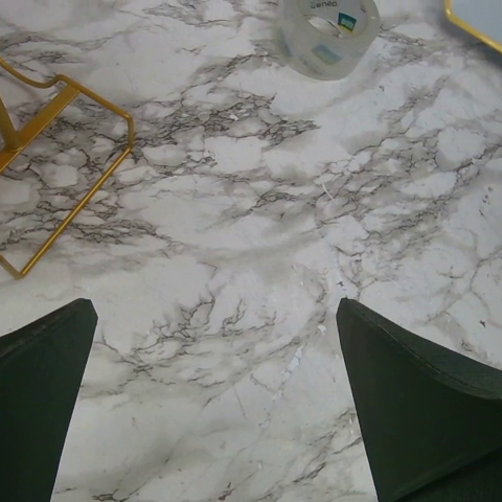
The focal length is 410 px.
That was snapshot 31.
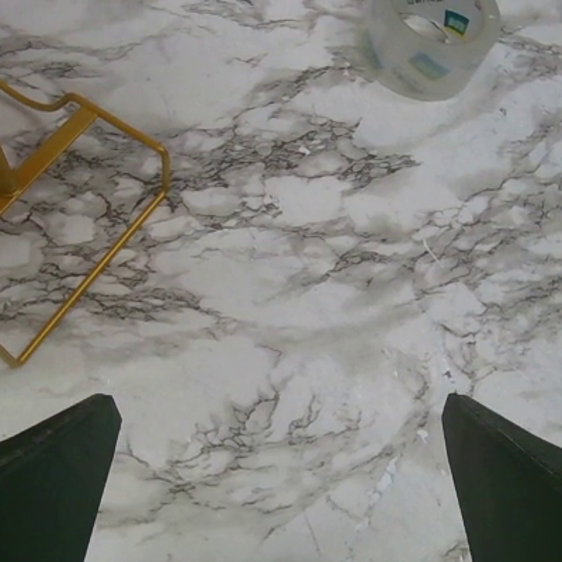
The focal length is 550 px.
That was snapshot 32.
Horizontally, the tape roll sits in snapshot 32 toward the right.
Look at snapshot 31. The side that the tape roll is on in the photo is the right.
